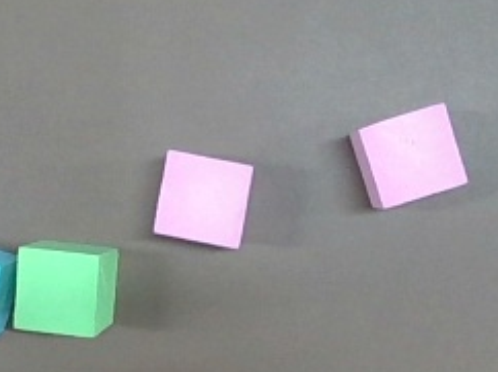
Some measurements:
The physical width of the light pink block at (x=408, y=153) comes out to 0.067 m.
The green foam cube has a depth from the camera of 0.564 m.
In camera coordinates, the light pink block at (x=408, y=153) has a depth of 0.556 m.
